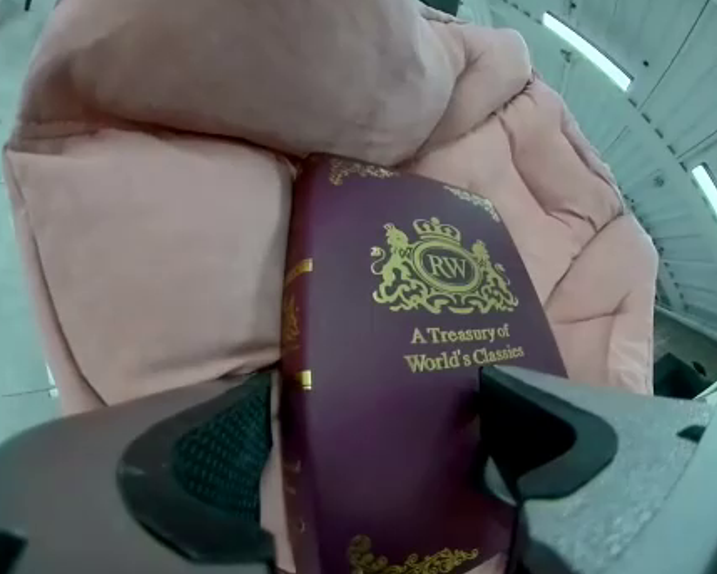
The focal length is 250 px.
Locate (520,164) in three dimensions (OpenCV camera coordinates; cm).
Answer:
(30.5, -22.4, 38.4)

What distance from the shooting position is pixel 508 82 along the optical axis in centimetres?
31.5

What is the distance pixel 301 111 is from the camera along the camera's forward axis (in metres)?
0.107

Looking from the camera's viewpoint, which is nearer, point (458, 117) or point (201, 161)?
point (201, 161)

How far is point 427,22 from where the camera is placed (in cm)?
17.5

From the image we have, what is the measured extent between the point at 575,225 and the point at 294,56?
550mm

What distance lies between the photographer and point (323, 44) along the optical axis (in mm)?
82

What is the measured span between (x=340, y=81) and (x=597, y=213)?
56.7cm

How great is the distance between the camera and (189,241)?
0.262 feet

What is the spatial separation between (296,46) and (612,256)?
59.2cm

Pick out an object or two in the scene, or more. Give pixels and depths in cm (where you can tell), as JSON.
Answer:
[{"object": "book", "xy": [411, 394]}, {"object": "cushion", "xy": [174, 241], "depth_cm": 7.6}]

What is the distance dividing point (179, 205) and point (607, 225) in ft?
2.233

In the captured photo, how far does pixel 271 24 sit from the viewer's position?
2.46 inches

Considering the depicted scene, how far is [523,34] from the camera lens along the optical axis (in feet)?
6.510

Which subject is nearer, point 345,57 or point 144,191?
point 144,191

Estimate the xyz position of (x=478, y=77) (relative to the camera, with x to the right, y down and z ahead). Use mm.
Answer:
(181, -314, 280)

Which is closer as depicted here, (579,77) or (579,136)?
(579,136)

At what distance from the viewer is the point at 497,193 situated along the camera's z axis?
1.251 feet
